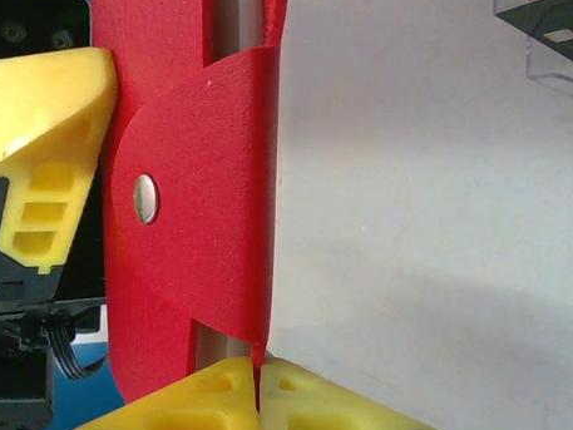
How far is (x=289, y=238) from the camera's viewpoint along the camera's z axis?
51.1 centimetres

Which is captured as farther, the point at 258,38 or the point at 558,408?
the point at 558,408

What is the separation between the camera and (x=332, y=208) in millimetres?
431

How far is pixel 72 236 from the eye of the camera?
13.4cm

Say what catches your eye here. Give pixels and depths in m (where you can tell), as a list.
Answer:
- card holder (191,232): 0.091 m
- silver stud (146,197)

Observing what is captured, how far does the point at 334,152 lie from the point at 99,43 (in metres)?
0.319

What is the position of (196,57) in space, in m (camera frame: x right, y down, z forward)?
(-0.016, -0.029, 0.088)

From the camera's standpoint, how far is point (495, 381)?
275 millimetres

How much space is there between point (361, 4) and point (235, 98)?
35.2 cm

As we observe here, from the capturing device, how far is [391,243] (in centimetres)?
35.7

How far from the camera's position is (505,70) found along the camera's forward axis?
0.268 m

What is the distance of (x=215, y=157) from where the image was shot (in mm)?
84

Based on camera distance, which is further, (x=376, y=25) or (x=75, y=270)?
(x=376, y=25)

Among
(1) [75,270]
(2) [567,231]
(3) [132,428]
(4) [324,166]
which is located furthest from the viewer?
(4) [324,166]

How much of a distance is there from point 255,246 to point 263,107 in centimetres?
2.2

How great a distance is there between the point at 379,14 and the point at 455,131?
125mm

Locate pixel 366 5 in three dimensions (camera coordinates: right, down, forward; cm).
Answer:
(6.2, -16.3, 38.3)

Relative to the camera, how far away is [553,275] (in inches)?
9.60
